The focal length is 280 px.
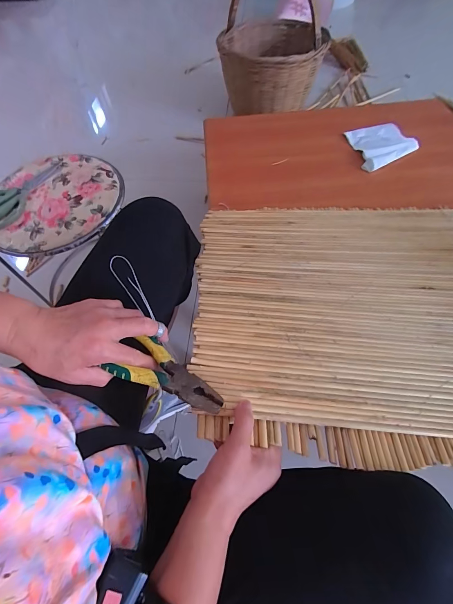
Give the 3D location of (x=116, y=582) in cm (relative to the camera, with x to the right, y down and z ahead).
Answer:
(-8.5, 21.8, 22.1)

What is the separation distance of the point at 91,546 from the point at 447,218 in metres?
0.743

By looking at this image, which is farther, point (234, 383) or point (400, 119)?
point (400, 119)

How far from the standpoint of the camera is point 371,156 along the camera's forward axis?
695mm

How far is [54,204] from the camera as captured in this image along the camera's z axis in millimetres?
571

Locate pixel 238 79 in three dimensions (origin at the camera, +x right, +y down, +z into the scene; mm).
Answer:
(44, -813, 1042)

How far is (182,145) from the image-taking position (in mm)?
1223

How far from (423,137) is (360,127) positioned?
0.155m

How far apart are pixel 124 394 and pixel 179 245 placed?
229 millimetres

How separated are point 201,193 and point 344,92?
2.783 ft

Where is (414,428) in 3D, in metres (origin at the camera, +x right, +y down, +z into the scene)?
(0.220, 0.147, 0.333)

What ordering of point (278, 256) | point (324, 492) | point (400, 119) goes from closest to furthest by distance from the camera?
point (324, 492), point (278, 256), point (400, 119)

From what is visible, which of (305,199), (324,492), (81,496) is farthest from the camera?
(305,199)

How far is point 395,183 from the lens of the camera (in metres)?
0.661

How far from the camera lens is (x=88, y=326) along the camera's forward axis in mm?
290

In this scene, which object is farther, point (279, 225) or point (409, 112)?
point (409, 112)

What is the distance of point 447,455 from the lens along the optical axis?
1.072ft

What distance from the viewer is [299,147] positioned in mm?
744

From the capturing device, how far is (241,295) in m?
0.447

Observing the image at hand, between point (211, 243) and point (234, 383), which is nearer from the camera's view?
point (234, 383)

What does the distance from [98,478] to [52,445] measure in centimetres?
6.3

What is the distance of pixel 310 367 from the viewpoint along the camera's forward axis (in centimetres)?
36.9

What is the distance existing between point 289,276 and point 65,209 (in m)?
0.453
